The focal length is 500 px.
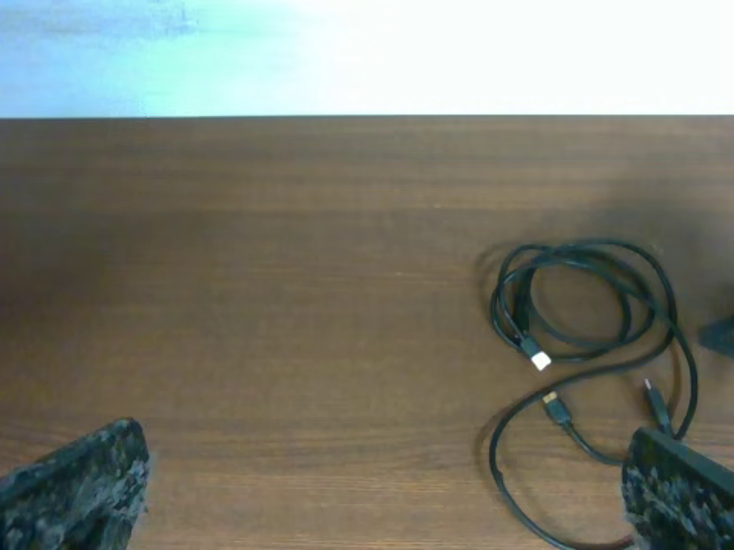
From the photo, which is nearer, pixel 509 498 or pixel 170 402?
pixel 509 498

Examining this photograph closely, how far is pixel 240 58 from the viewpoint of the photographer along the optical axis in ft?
1.878

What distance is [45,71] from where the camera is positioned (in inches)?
23.88

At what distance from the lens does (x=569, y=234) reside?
0.525 m

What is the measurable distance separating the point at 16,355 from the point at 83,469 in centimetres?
52.2

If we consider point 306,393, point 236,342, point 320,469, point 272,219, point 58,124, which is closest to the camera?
point 320,469

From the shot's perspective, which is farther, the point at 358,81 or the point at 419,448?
the point at 358,81

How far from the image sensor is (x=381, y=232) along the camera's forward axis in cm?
54.3

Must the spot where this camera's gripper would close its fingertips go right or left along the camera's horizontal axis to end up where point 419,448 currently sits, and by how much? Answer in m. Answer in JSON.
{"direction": "right", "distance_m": 0.042}

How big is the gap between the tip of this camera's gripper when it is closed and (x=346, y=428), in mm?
363

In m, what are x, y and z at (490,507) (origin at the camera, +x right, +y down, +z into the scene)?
(0.102, 0.192, 0.402)

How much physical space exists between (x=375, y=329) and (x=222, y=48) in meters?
0.358

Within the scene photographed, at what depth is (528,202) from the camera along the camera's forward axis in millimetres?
549

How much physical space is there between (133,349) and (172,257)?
4.16 inches

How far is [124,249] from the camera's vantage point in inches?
21.85

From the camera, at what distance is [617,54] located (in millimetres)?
533

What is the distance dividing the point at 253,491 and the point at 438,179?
375 millimetres

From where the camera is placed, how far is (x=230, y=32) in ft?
1.787

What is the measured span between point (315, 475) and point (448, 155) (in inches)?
15.10

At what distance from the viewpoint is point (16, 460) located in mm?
451

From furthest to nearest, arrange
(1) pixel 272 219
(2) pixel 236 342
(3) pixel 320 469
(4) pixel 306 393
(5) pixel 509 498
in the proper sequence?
1. (1) pixel 272 219
2. (2) pixel 236 342
3. (4) pixel 306 393
4. (3) pixel 320 469
5. (5) pixel 509 498

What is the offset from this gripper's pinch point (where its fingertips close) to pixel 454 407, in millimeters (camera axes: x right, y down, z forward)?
(75, 85, 349)

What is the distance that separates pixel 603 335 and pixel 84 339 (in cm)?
50.8

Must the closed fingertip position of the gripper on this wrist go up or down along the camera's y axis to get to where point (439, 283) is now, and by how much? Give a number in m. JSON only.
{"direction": "up", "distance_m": 0.025}

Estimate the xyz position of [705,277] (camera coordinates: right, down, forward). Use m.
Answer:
(0.349, 0.002, 0.488)

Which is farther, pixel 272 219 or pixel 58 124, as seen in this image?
pixel 58 124

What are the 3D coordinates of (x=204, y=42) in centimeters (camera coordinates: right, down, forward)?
(-17.9, -25.7, 55.6)
